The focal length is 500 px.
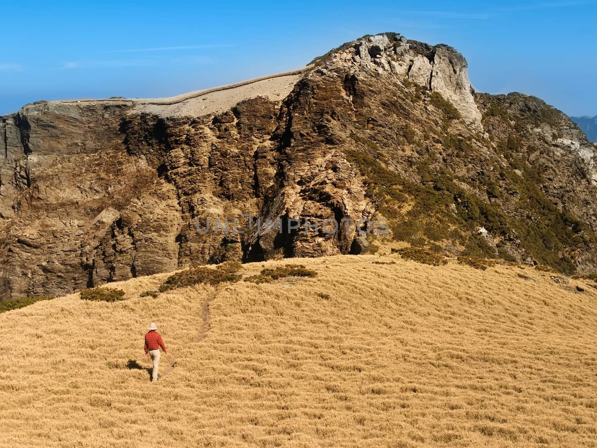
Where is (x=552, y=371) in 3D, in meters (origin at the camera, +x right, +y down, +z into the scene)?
(9.99, 5.79, 19.78)

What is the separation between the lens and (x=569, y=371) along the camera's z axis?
1979cm

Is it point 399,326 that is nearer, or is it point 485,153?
point 399,326

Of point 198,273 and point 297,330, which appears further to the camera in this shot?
point 198,273

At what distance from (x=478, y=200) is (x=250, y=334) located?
42.1 m

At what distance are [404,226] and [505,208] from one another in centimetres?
2203

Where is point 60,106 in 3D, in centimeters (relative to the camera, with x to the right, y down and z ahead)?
(-3268, -1621, 6807)

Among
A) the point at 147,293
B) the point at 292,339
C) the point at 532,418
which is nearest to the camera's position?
the point at 532,418

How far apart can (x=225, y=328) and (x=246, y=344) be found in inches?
94.1

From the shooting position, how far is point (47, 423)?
1583cm

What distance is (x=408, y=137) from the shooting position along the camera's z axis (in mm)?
61619

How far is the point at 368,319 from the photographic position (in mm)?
25871

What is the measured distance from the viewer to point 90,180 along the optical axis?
63.2 m

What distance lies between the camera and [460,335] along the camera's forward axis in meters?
24.2

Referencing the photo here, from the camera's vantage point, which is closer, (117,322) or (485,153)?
(117,322)

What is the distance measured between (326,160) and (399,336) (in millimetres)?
31975

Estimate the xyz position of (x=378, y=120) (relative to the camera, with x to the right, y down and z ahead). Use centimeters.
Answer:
(973, -1261, 6078)

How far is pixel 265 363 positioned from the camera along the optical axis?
2058 cm

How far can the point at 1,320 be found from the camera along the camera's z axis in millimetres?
27240

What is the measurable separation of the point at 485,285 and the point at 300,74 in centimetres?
4621

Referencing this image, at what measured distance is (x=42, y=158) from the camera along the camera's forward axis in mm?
65371

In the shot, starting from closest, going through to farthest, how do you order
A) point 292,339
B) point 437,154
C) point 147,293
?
point 292,339 → point 147,293 → point 437,154

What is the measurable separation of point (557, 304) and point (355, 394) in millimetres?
18649
